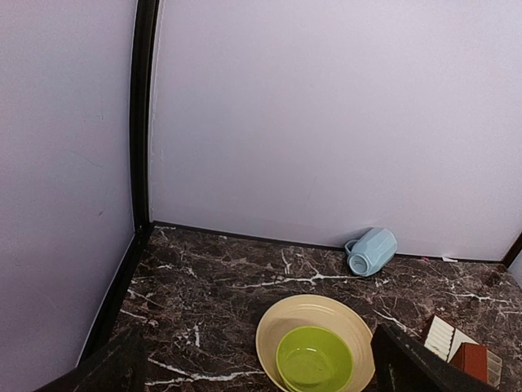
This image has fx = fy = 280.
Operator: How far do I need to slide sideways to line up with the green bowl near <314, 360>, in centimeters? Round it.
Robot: right by 9 cm
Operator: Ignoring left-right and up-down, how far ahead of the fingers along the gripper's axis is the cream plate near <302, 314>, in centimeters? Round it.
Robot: 26 cm
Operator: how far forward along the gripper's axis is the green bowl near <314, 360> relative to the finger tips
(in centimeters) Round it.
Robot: 17 cm
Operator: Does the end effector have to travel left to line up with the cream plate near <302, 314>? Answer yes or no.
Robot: no
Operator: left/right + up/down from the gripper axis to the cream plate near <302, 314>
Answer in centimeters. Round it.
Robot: right by 8 cm, down by 28 cm
